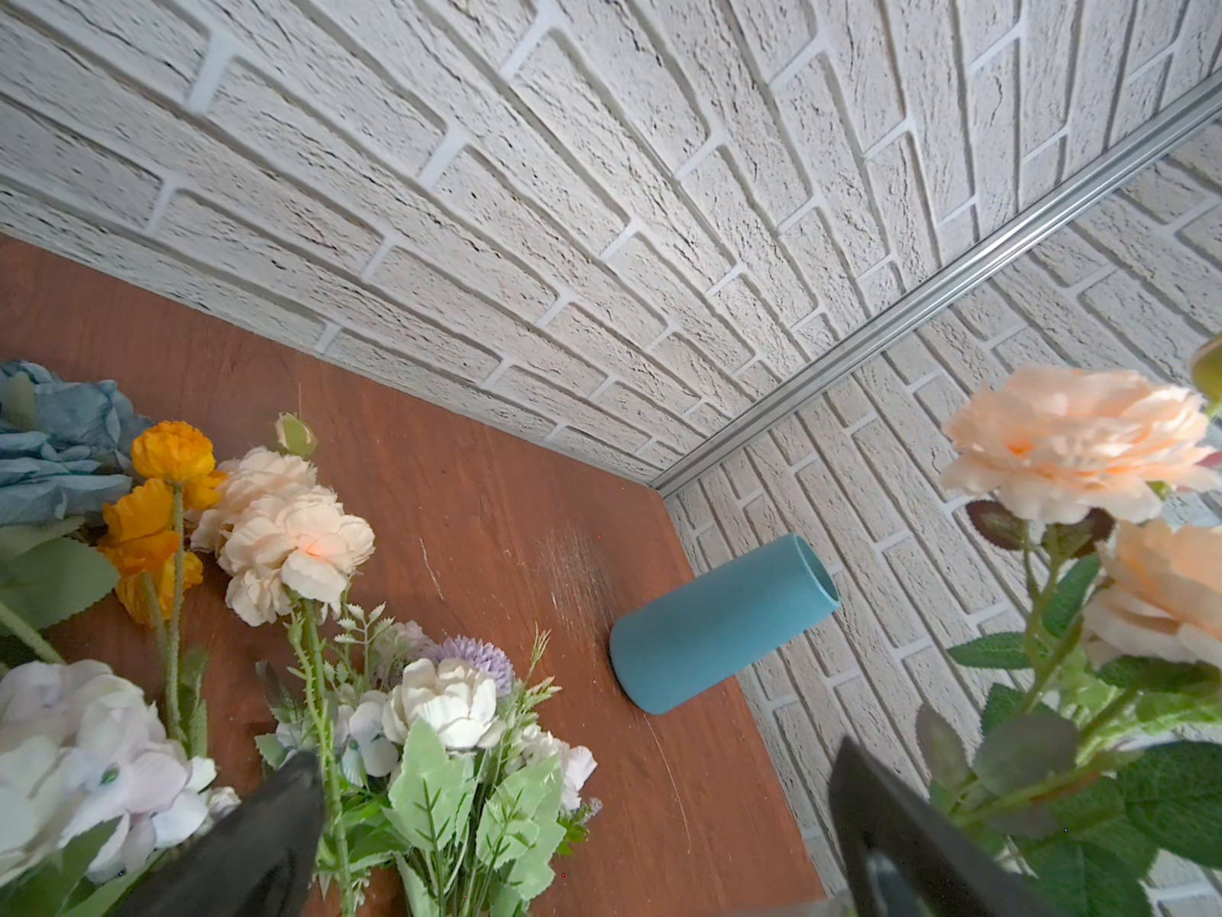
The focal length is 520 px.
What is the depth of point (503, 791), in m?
0.282
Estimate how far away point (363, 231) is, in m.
0.410
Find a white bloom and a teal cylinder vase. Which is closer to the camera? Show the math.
White bloom: at (447, 695), depth: about 25.4 cm
Teal cylinder vase: at (702, 632), depth: about 47.6 cm
Compare the depths: 25.4 < 47.6
Closer: white bloom
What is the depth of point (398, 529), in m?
0.418
